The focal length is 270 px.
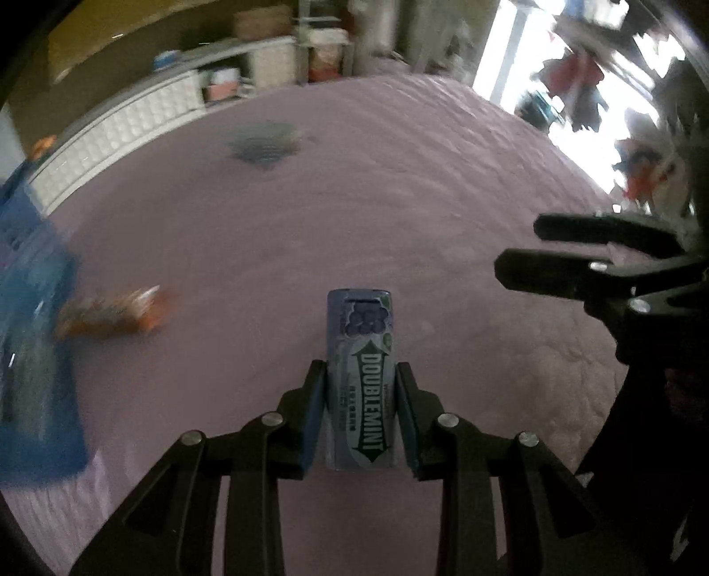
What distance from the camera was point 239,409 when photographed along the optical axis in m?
0.129

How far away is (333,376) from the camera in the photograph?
0.355ft

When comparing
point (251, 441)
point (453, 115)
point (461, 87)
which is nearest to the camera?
point (251, 441)

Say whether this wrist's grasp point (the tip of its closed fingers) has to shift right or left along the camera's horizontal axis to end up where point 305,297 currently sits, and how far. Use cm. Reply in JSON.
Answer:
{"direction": "left", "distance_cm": 3.2}

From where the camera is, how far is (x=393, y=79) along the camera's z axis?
400 millimetres

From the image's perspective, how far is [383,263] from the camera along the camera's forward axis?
0.182 metres

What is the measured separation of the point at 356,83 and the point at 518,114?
5.476ft

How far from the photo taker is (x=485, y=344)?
0.159 meters

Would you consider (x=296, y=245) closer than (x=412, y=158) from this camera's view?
Yes

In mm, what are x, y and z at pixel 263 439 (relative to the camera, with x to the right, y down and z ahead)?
(-26, 40, 65)

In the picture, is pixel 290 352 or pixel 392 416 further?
pixel 290 352

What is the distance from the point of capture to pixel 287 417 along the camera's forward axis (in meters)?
0.077

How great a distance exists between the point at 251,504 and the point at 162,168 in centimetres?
33.6

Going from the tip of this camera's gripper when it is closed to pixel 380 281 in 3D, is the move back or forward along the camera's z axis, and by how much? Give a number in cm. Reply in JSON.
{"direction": "forward", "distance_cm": 4.4}

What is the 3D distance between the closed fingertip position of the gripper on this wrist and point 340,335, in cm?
2.6

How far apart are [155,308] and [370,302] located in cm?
14.8

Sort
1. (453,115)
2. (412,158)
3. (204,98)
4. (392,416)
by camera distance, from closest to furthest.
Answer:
1. (392,416)
2. (412,158)
3. (453,115)
4. (204,98)

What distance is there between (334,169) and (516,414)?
9.60 inches

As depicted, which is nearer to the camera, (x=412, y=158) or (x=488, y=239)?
(x=488, y=239)

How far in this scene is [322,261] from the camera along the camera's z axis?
0.179 m

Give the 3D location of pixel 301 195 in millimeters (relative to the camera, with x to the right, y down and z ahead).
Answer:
(-46, -84, 209)

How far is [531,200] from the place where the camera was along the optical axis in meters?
0.243

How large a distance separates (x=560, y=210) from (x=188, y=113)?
5.182 feet

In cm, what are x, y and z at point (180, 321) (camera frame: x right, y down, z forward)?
(-11.6, 1.6, 14.8)

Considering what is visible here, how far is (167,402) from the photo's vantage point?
0.405 ft

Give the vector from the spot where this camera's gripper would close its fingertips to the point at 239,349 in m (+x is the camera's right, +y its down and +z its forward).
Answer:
(-0.069, -0.005, 0.015)

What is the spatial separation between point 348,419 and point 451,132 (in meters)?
0.359
